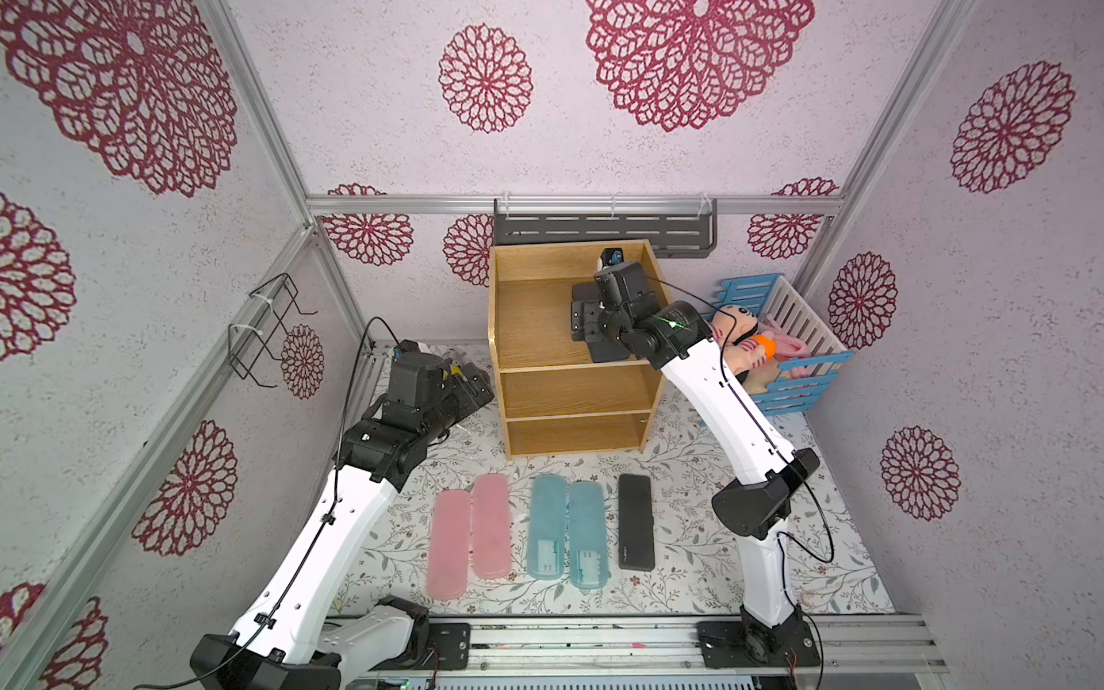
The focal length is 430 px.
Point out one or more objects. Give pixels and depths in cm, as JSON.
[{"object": "pink plush toy", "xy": [788, 347], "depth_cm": 104.7}, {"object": "aluminium base rail", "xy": [621, 650], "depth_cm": 76.1}]
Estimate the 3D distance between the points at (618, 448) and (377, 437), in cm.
63.2
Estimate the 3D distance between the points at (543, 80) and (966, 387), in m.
0.90
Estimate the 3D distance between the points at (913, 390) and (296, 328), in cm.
126.4
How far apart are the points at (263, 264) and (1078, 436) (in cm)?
131.7
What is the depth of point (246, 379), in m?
0.74
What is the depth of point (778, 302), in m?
1.12
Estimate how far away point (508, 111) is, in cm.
82.2
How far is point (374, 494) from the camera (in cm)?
45.5
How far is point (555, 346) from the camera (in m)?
0.79
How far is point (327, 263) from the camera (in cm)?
103.4
